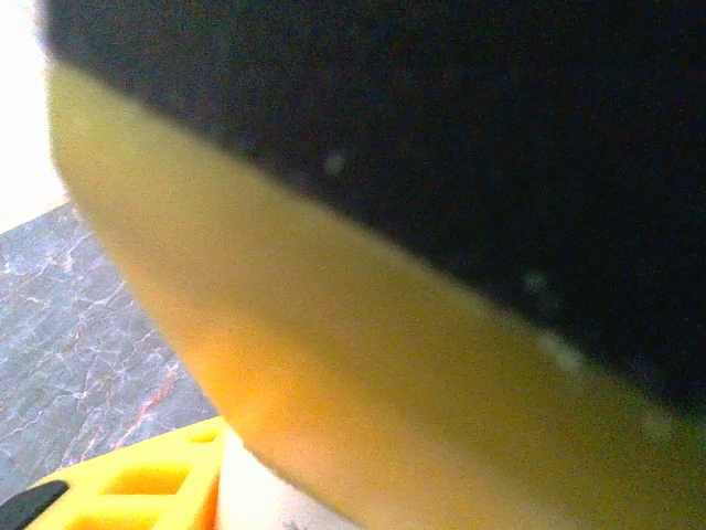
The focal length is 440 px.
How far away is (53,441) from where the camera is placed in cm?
27.2

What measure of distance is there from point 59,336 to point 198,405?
0.13 m

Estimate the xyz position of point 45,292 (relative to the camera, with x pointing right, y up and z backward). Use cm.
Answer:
(-24.8, -2.1, -35.3)

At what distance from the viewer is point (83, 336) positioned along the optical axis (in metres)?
0.32

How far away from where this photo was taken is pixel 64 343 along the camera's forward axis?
32.0 cm

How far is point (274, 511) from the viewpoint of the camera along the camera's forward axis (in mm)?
57

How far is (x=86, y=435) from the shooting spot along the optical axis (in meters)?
0.27

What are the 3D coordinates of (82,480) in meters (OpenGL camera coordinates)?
(-0.039, -0.032, -0.063)

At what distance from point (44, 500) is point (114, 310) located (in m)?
0.32

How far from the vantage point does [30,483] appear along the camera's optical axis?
25.6cm

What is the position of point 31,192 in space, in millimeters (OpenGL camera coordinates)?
(-312, 72, -423)

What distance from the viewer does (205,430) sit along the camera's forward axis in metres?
0.08

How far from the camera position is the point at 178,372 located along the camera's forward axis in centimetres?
30.4

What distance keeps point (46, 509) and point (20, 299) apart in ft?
1.21

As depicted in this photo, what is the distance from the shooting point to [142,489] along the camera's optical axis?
0.226 feet

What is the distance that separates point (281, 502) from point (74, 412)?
0.960 feet
